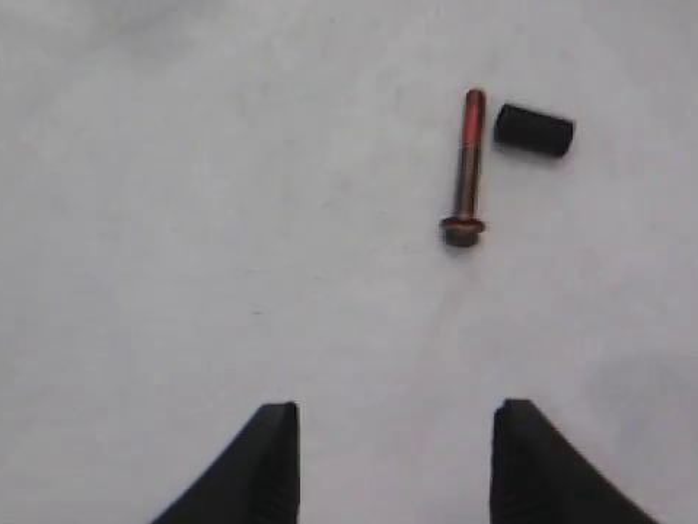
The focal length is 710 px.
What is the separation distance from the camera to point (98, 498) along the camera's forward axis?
12.55 inches

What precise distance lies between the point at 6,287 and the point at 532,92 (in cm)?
25.6

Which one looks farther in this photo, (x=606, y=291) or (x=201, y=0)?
(x=201, y=0)

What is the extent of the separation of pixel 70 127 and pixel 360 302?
0.159 m

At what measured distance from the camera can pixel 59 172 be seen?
0.343 m

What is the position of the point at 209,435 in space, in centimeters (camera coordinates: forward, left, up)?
(32.0, 6.0, -7.5)

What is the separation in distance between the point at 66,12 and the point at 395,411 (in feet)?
0.808

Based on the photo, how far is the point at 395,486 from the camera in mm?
311

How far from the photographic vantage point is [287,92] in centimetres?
34.1

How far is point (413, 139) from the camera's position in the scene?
333mm

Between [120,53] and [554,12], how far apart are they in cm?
20.8

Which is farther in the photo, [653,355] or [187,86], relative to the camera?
[187,86]

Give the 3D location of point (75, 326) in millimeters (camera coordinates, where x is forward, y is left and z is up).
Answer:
(331, 121, -29)

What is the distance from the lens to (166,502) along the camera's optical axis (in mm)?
317

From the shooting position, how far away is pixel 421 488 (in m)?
0.311

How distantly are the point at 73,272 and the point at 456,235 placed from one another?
0.568ft

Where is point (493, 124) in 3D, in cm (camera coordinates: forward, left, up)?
(33.1, -6.7, 6.4)

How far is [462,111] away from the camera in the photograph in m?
0.333

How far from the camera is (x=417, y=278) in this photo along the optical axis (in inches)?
12.74

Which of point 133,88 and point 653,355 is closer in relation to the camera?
point 653,355
